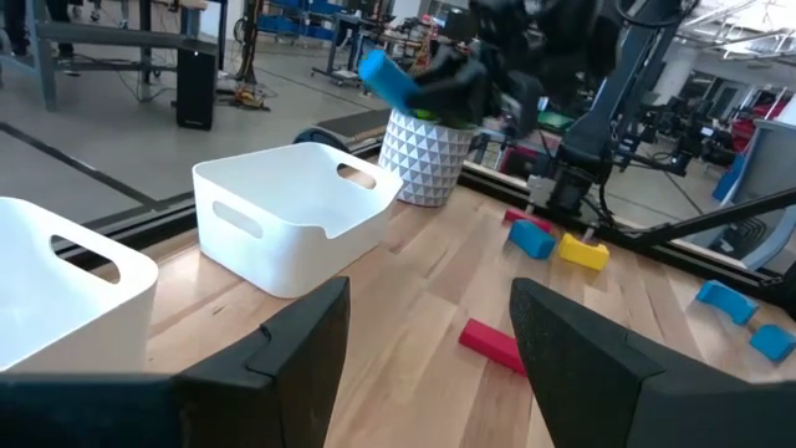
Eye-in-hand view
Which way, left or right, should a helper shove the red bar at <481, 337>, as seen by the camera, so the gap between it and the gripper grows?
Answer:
Right
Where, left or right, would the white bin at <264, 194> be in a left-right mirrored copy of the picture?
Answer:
Right
